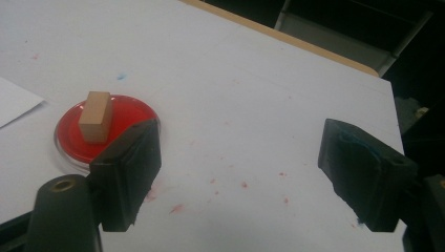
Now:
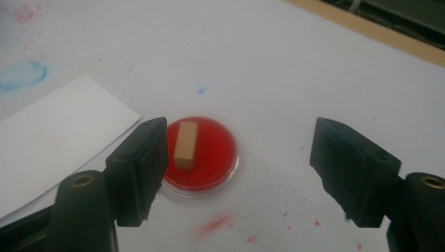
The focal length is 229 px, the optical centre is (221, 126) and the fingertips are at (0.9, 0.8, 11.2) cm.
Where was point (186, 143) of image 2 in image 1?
[94, 109]
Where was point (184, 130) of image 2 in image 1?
[92, 97]
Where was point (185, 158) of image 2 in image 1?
[92, 123]
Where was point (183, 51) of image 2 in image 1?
[101, 44]
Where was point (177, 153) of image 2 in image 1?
[84, 119]
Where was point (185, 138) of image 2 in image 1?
[94, 104]
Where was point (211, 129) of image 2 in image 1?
[132, 106]
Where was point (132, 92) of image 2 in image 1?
[36, 78]
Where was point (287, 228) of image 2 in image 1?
[214, 193]
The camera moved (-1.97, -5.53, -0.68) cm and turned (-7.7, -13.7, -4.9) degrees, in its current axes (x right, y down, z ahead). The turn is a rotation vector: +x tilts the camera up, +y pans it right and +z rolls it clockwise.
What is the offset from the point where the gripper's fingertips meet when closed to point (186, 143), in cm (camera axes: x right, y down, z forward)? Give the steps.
In image 1: (94, 109)
Lens distortion: small
Without the rotation = (94, 109) rotated by (7.7, 13.7, 4.9) degrees = (159, 73)
Parallax in y = 73 - 143 = -70 px
Pixels from centre = 73 - 126 = -53 px
Depth = (focal length · move down - pixels from centre · move ahead) / parallax = (229 · (-5.53) - (-53) · (-0.68)) / (-70) = (-1266.37 - 36.04) / (-70) = -1302.41 / (-70) = 18.6 cm
Right of the camera = (x - centre x) · depth / focal length = (186 - 221) · 18.6 / 229 = -2.8 cm
Down from the camera = (y - centre y) · depth / focal length = (143 - 126) · 18.6 / 229 = 1.4 cm
From the fingertips = (right, down, depth) - fingertips = (-2.8, 1.4, 18.6) - (0.9, 0.8, 11.2) = (-3.7, 0.6, 7.4) cm
Would closing now pinch that exact spot? no
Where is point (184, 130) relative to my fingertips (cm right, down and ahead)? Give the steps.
In image 1: (92, 97)
Lens distortion: small
Without the rotation = (92, 97) rotated by (7.7, 13.7, 4.9) degrees = (158, 61)
Parallax in y = 61 - 130 = -69 px
Pixels from centre = 61 - 126 = -65 px
Depth = (focal length · move down - pixels from centre · move ahead) / parallax = (229 · (-5.53) - (-65) · (-0.68)) / (-69) = (-1266.37 - 44.2) / (-69) = -1310.57 / (-69) = 19.0 cm
Right of the camera = (x - centre x) · depth / focal length = (184 - 221) · 19.0 / 229 = -3.1 cm
Down from the camera = (y - centre y) · depth / focal length = (130 - 126) · 19.0 / 229 = 0.3 cm
From the fingertips = (right, down, depth) - fingertips = (-3.1, 0.3, 19.0) - (0.9, 0.8, 11.2) = (-4.0, -0.5, 7.8) cm
Would closing now pinch that exact spot? no
